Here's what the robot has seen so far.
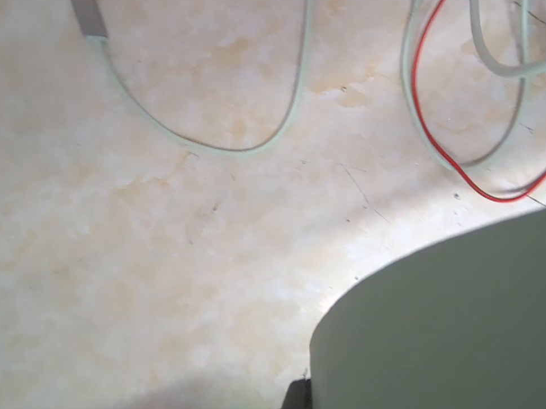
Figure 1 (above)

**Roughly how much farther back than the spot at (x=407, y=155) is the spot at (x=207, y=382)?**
66 millimeters

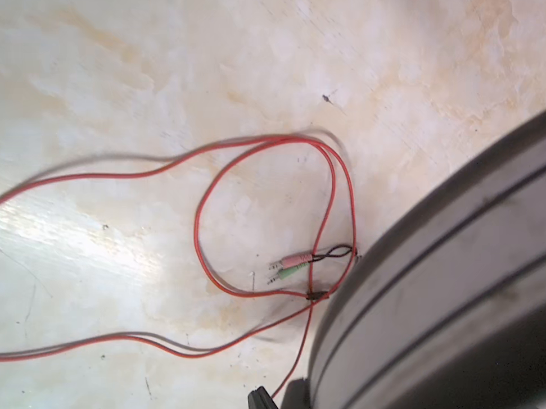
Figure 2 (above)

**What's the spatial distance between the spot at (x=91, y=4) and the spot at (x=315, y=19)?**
157 millimeters

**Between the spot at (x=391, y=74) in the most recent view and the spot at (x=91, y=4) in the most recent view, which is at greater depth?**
The spot at (x=391, y=74) in the most recent view

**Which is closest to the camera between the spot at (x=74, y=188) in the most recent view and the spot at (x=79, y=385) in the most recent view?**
The spot at (x=74, y=188) in the most recent view

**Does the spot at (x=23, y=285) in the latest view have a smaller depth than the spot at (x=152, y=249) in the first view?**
Yes

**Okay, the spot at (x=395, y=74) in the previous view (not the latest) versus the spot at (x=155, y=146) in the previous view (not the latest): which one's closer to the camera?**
The spot at (x=395, y=74) in the previous view (not the latest)

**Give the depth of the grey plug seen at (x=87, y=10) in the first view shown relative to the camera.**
326 millimeters

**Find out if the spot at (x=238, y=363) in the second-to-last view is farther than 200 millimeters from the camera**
Yes

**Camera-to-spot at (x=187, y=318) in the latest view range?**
384 millimeters

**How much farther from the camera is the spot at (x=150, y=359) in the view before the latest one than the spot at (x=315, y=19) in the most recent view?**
76 millimeters

